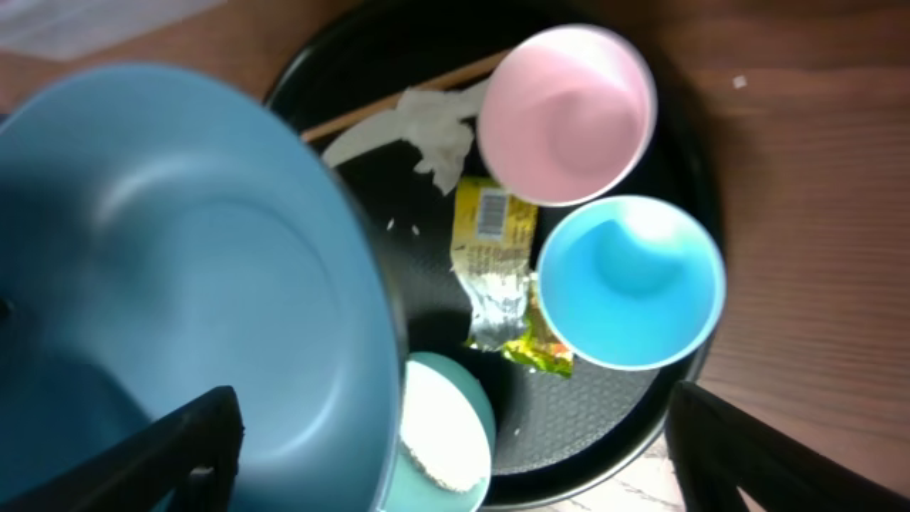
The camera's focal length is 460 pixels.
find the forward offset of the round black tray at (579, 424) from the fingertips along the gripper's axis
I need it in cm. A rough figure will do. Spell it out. Sixteen centimetres
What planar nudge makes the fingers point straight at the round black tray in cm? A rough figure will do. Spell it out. Eight centimetres right and sixteen centimetres down
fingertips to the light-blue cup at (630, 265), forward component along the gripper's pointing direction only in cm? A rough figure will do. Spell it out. Eighteen centimetres
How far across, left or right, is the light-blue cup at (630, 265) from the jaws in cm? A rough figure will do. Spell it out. Eleven centimetres right
